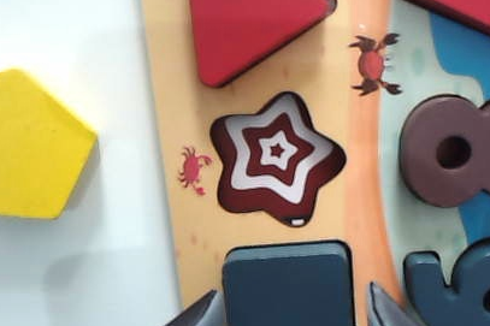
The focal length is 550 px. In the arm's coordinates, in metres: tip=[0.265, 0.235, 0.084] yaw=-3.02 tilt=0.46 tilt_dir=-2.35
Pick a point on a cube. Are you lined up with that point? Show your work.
Cube: pixel (289, 306)
Going straight down, the gripper lands at: (293, 302)
Error right in the picture ≈ -0.001 m
Error up in the picture ≈ -0.001 m
Picture right, in the arm's axes = (cos(yaw), sin(yaw)) = (cos(-3.02), sin(-3.02)) = (-0.993, -0.121)
Picture up, in the arm's axes = (-sin(yaw), cos(yaw)) = (0.121, -0.993)
Move = error right · picture right + error up · picture up = -0.001 · (-0.993, -0.121) + (-0.001) · (0.121, -0.993) = (0.001, 0.001) m
Target = tip + move = (0.265, 0.235) + (0.001, 0.001) = (0.266, 0.236) m
Distance to move = √(0.001² + 0.001²) = 0.001 m
Lined up (within 0.02 m)? 0.001 < 0.02, so yes
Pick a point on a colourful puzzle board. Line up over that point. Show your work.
Colourful puzzle board: pixel (169, 64)
Going straight down, the gripper lands at: (293, 302)
Error right in the picture ≈ -0.029 m
Error up in the picture ≈ 0.056 m
Picture right, in the arm's axes = (cos(yaw), sin(yaw)) = (cos(-3.02), sin(-3.02)) = (-0.993, -0.121)
Picture up, in the arm's axes = (-sin(yaw), cos(yaw)) = (0.121, -0.993)
Move = error right · picture right + error up · picture up = -0.029 · (-0.993, -0.121) + 0.056 · (0.121, -0.993) = (0.036, -0.052) m
Target = tip + move = (0.265, 0.235) + (0.036, -0.052) = (0.301, 0.183) m
Distance to move = √(0.036² + (-0.052)²) = 0.063 m
Lined up already (within 0.02 m)? 0.063 ≥ 0.02, so no
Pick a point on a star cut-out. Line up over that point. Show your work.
Star cut-out: pixel (277, 152)
Going straight down, the gripper lands at: (293, 302)
Error right in the picture ≈ -0.003 m
Error up in the picture ≈ 0.037 m
Picture right, in the arm's axes = (cos(yaw), sin(yaw)) = (cos(-3.02), sin(-3.02)) = (-0.993, -0.121)
Picture up, in the arm's axes = (-sin(yaw), cos(yaw)) = (0.121, -0.993)
Move = error right · picture right + error up · picture up = -0.003 · (-0.993, -0.121) + 0.037 · (0.121, -0.993) = (0.007, -0.036) m
Target = tip + move = (0.265, 0.235) + (0.007, -0.036) = (0.272, 0.199) m
Distance to move = √(0.007² + (-0.036)²) = 0.037 m
Lined up already (within 0.02 m)? 0.037 ≥ 0.02, so no
